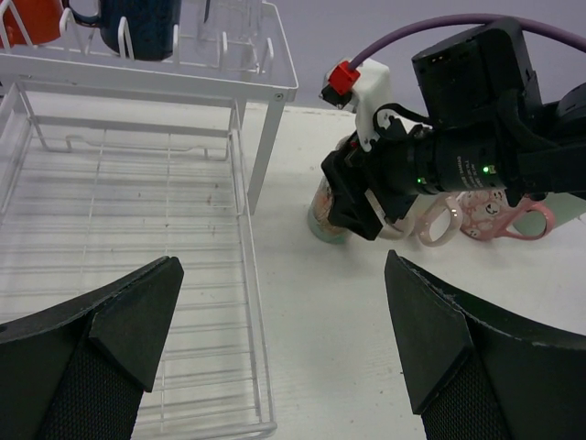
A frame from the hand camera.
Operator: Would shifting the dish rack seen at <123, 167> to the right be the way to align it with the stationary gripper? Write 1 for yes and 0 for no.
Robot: 1
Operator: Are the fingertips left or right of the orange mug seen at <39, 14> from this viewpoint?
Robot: Right
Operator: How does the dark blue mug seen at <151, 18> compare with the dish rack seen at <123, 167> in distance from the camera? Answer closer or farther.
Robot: Closer
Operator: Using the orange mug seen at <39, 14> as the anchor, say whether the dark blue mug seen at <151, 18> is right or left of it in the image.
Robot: Right
